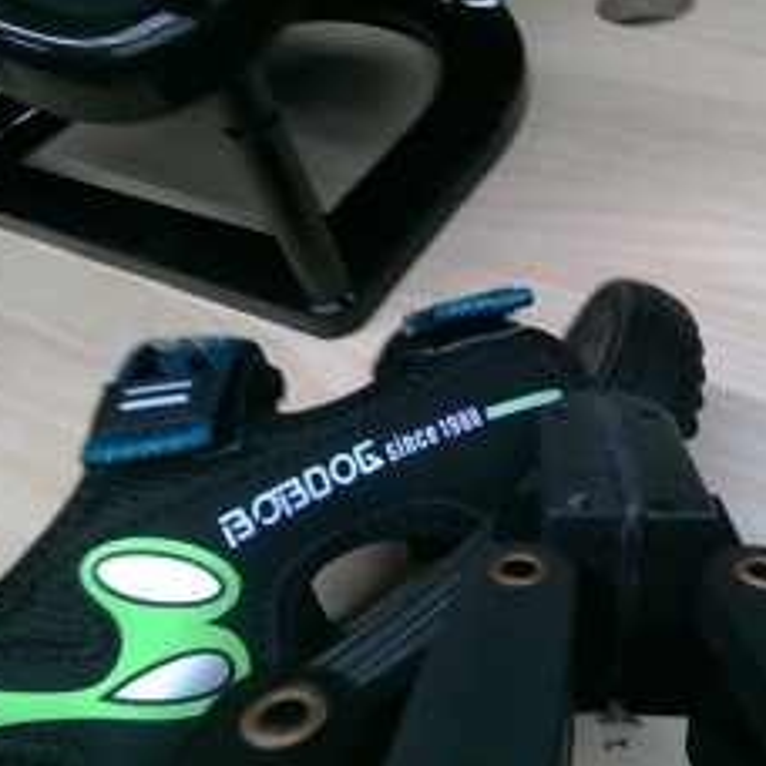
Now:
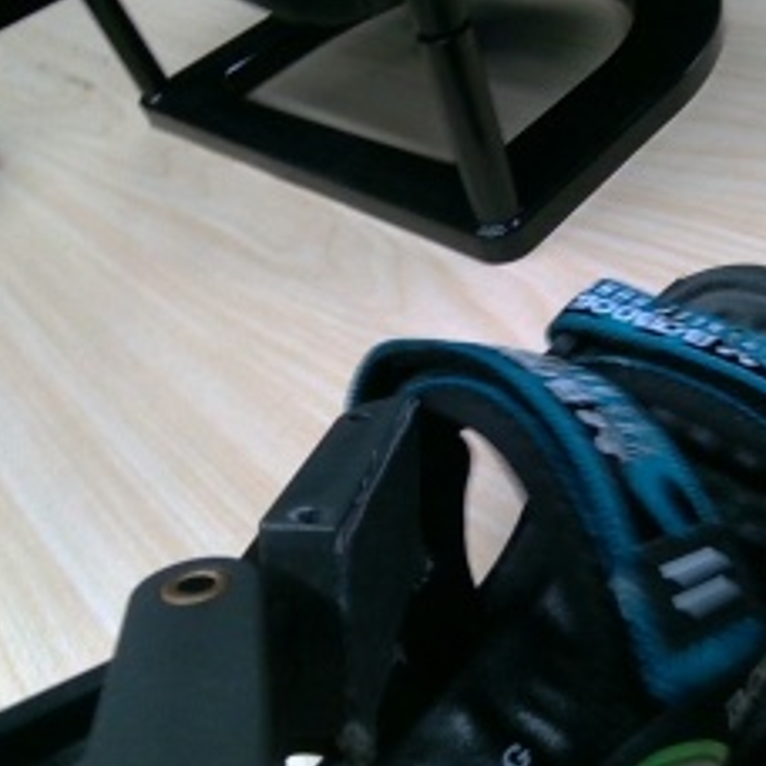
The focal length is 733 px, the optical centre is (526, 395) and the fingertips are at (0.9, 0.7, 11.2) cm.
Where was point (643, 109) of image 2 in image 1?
[461, 167]
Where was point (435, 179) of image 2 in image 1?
[257, 257]
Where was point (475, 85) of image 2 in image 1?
[290, 174]
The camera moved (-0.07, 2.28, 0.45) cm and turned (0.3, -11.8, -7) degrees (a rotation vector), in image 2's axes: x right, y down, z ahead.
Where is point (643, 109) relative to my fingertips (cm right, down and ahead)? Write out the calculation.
Match in image 1: (461, 167)
Lens distortion: small
With the camera's turn undone = (461, 167) rotated by (-0.3, 11.8, 7) degrees = (640, 173)
Disparity in y = 173 - 109 = 64 px
Pixels from centre = 173 - 395 = -222 px
Depth = (focal length × move down - pixels from centre × move ahead) / disparity = (733 × 2.28 - (-222) × 0.45) / 64 = (1671.24 - (-99.9)) / 64 = 1771.14 / 64 = 27.7 cm
Right of the camera = (x - centre x) × depth / focal length = (643 - 526) × 27.7 / 733 = 4.4 cm
Down from the camera = (y - centre y) × depth / focal length = (109 - 395) × 27.7 / 733 = -10.8 cm
From the fingertips = (right, down, depth) - fingertips = (4.4, -10.8, 27.7) - (0.9, 0.7, 11.2) = (3.5, -11.5, 16.5) cm
Between the fingers? no
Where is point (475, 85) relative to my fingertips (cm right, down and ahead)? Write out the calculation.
Match in image 1: (290, 174)
Lens distortion: small
With the camera's turn undone = (290, 174) rotated by (-0.3, 11.8, 7) degrees = (475, 170)
Disparity in y = 170 - 85 = 85 px
Pixels from centre = 170 - 395 = -225 px
Depth = (focal length × move down - pixels from centre × move ahead) / disparity = (733 × 2.28 - (-225) × 0.45) / 85 = (1671.24 - (-101.25)) / 85 = 1772.49 / 85 = 20.9 cm
Right of the camera = (x - centre x) × depth / focal length = (475 - 526) × 20.9 / 733 = -1.5 cm
Down from the camera = (y - centre y) × depth / focal length = (85 - 395) × 20.9 / 733 = -8.8 cm
From the fingertips = (right, down, depth) - fingertips = (-1.5, -8.8, 20.9) - (0.9, 0.7, 11.2) = (-2.4, -9.5, 9.7) cm
Between the fingers? no
